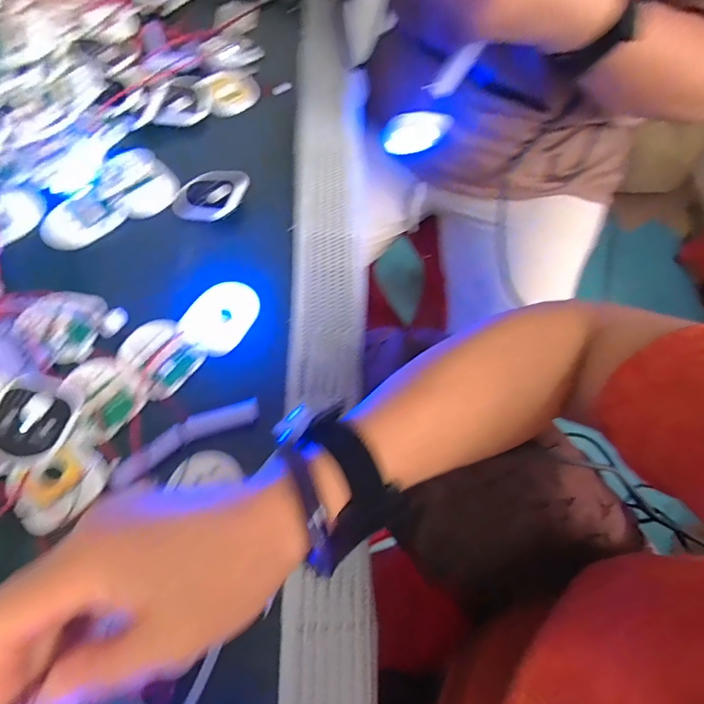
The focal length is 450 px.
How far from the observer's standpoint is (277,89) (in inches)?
19.47

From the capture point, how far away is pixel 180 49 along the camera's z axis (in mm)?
498

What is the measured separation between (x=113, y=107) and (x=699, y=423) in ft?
1.70

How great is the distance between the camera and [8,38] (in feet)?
1.44

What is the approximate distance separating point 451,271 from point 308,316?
31.5 cm

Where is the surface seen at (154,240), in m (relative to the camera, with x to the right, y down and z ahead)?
(-0.175, -0.098, 0.413)

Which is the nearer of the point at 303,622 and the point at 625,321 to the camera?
the point at 625,321

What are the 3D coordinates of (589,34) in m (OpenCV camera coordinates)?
(0.177, -0.236, 0.346)

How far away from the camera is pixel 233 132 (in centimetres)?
47.5

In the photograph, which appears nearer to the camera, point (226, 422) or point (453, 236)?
point (226, 422)

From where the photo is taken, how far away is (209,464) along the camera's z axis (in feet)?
1.02

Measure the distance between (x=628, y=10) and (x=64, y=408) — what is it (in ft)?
1.58

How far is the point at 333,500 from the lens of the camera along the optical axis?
19.6 centimetres

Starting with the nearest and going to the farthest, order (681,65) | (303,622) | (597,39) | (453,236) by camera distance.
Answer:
(303,622), (597,39), (681,65), (453,236)

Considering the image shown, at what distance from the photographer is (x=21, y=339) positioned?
1.099ft

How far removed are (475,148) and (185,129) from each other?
0.32 metres

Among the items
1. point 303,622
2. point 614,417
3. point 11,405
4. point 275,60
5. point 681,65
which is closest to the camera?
point 614,417

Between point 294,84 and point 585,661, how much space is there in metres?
0.55

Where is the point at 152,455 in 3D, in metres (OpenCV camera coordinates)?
(-0.134, 0.070, 0.307)

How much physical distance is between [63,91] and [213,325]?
11.31 inches

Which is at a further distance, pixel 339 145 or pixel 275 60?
pixel 275 60

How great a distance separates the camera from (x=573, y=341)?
0.823 feet

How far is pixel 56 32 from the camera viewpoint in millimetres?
468
